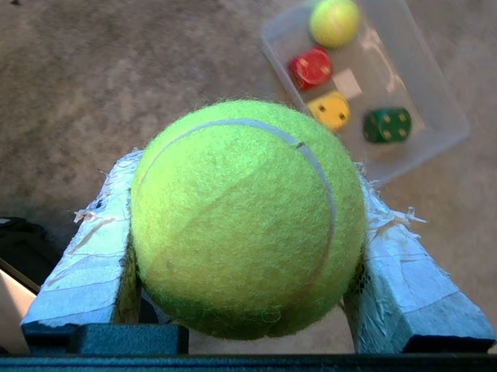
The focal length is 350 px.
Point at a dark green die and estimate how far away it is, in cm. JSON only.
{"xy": [386, 129], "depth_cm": 48.5}
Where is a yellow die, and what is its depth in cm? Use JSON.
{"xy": [330, 110], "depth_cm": 48.0}
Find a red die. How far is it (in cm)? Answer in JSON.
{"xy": [310, 68], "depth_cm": 47.0}
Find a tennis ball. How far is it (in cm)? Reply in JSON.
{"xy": [334, 20], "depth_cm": 44.7}
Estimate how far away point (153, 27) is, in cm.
52.2
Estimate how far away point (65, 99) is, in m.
0.540
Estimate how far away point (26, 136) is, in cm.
55.0
